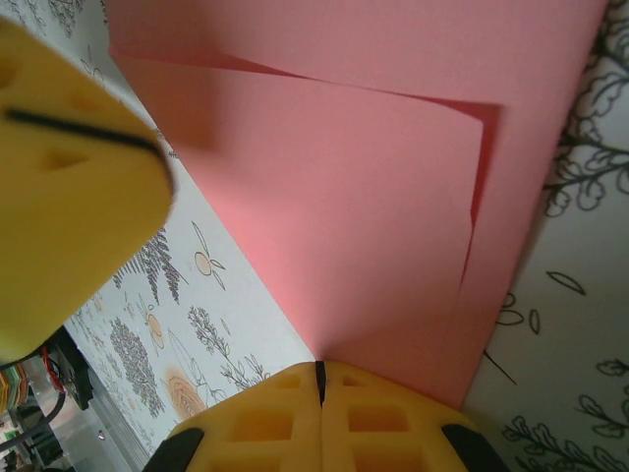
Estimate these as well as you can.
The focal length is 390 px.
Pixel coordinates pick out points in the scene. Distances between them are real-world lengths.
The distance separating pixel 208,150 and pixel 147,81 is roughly 30 mm.
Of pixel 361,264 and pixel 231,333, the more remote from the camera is pixel 231,333.
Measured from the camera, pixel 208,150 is 93 mm away.
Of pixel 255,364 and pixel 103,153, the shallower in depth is pixel 103,153.
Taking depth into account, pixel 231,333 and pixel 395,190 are 81 mm apart.
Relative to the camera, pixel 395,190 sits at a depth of 63 mm.
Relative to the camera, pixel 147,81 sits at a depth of 102 mm.
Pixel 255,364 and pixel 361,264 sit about 62 mm from each other.
